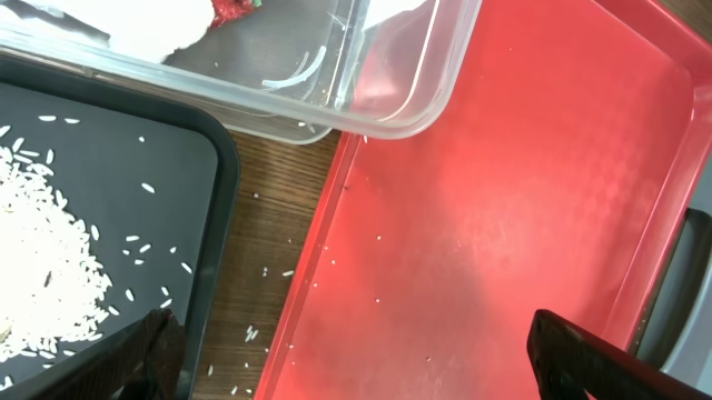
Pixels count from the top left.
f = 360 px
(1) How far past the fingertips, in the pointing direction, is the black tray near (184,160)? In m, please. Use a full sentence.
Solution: Looking down the gripper's axis, the fingertips are behind the black tray near (184,160) by 0.099 meters.
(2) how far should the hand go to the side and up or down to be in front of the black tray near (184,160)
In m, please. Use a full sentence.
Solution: Along its own axes, the gripper should go toward the black tray near (184,160) by 0.086 meters to the left and 0.011 meters up.
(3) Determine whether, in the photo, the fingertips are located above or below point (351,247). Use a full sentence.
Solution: The fingertips appear below point (351,247) in the photo.
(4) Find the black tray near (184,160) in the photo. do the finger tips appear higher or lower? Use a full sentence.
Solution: The finger tips are lower in the photo.
